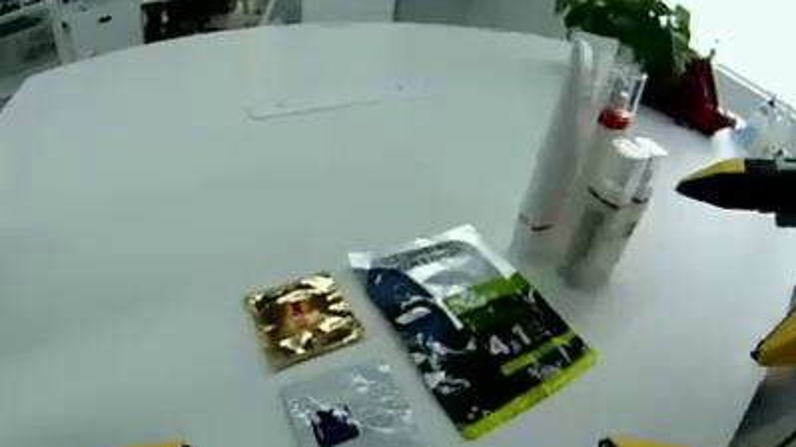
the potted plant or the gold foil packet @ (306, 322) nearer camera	gold foil packet
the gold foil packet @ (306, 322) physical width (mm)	60
